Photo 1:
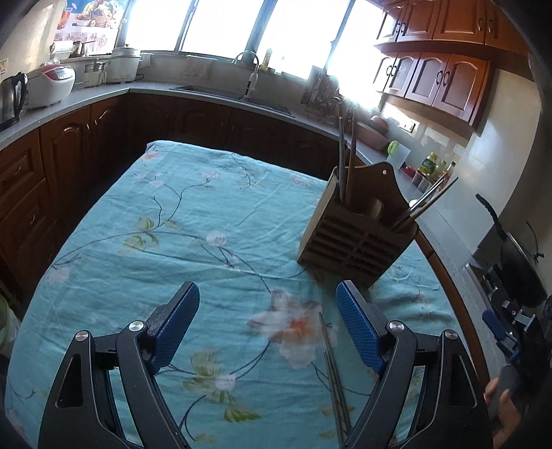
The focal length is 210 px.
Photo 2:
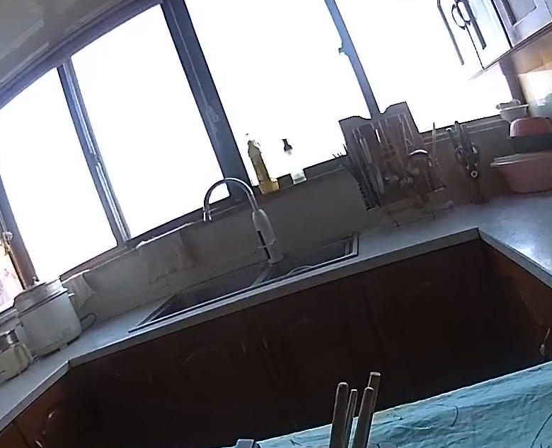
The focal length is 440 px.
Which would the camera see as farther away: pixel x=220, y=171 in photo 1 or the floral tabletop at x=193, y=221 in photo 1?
Pixel x=220, y=171 in photo 1
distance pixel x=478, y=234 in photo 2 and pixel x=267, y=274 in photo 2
69.6 centimetres
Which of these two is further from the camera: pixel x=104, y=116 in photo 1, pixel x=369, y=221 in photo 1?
Pixel x=104, y=116 in photo 1
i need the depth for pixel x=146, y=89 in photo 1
92.8 centimetres
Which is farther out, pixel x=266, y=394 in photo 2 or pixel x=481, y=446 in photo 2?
Pixel x=266, y=394 in photo 2
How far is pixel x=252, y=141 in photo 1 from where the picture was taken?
119.7 centimetres
